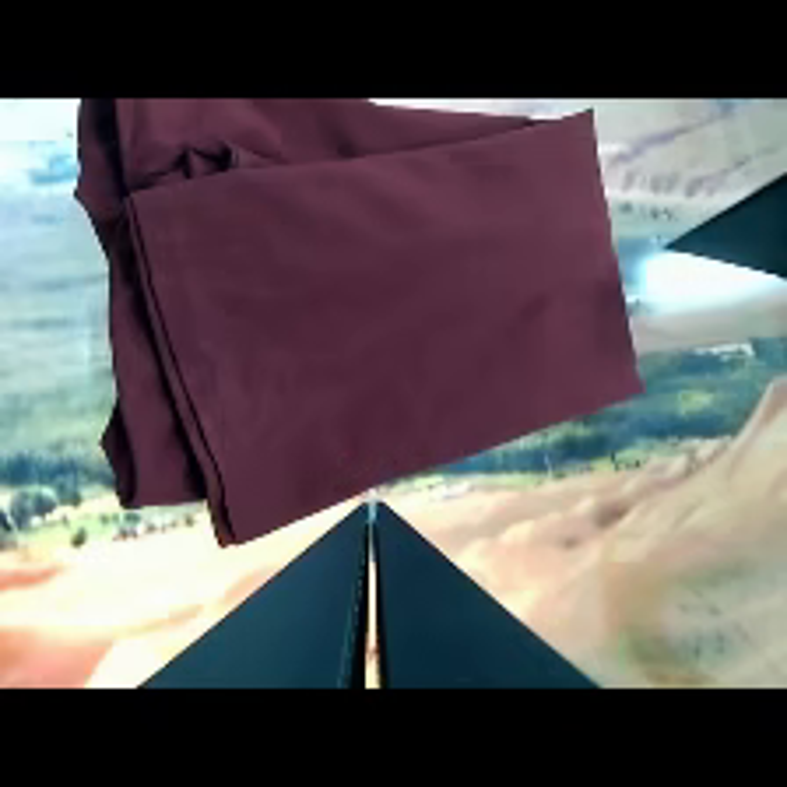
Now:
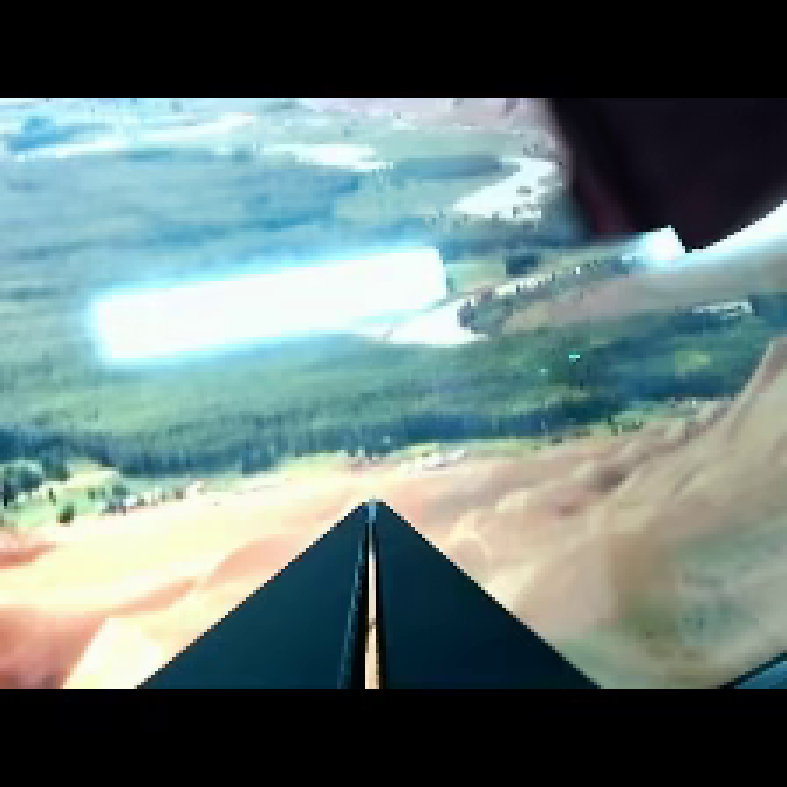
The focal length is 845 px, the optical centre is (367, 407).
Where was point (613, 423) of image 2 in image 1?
[615, 460]
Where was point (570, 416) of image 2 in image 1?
[574, 452]
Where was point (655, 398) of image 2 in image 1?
[657, 437]
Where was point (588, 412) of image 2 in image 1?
[591, 449]
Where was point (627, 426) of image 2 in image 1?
[629, 464]
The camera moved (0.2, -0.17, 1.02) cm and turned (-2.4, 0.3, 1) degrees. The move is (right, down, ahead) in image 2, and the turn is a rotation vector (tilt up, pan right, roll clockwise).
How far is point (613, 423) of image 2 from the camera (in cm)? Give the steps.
In image 1: (615, 460)
Lens distortion: small
With the camera's turn undone = (615, 460) rotated by (2.4, -0.3, -1) degrees = (610, 420)
Disparity in x = 610 − 613 = -3 px, too small to triangulate
Depth by eye ≈ 52.5 cm
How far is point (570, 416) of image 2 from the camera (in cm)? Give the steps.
In image 1: (574, 452)
Lens distortion: small
With the camera's turn undone = (574, 452) rotated by (2.4, -0.3, -1) degrees = (570, 413)
Disparity in y = 413 − 416 = -3 px, too small to triangulate
Depth by eye ≈ 51.1 cm
